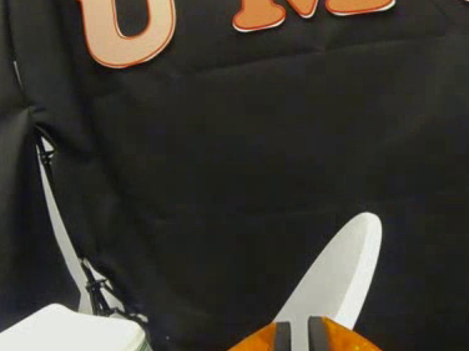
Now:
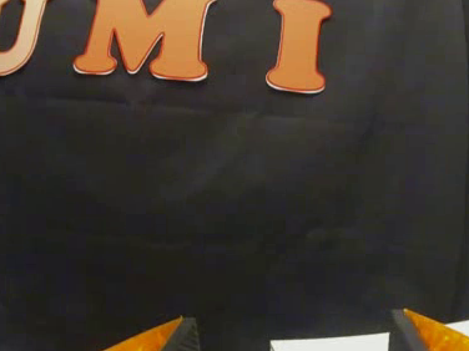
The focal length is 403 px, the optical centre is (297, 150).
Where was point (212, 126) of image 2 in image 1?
[422, 56]
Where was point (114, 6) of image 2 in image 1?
out of view
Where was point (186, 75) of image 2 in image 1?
[372, 5]
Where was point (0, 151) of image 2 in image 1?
[167, 142]
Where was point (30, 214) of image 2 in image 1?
[226, 204]
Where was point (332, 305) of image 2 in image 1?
out of view
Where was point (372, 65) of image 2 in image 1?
out of view
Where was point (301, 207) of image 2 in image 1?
out of view
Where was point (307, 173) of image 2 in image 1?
out of view
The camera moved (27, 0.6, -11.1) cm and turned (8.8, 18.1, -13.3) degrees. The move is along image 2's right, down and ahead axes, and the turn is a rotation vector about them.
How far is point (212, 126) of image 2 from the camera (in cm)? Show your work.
Same point in image 1: (422, 56)
Lens distortion: too large to triangulate
Estimated depth ≈ 109.9 cm
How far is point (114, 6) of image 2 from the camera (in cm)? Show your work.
Same point in image 1: out of view, so can't triangulate
Estimated depth ≈ 105.6 cm
